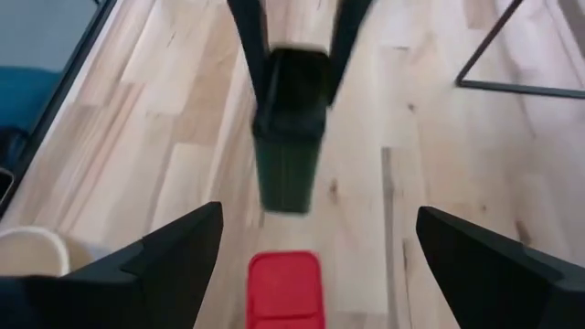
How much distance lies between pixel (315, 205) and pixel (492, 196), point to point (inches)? roughly 7.2 inches
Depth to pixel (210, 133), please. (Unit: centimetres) roughly 32.5 centimetres
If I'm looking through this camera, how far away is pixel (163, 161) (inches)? roughly 12.2 inches
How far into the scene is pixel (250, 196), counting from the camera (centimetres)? roughly 29.5 centimetres
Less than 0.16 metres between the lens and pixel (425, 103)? no
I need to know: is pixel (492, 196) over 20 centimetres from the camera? yes
